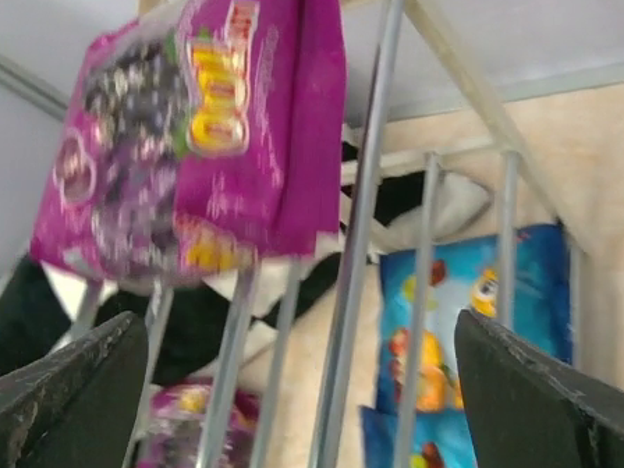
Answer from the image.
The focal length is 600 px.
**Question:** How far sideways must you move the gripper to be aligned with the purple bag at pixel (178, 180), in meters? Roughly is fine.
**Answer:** 0.05 m to the left.

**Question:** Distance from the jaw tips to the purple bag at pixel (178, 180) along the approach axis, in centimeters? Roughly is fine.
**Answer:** 10 cm.

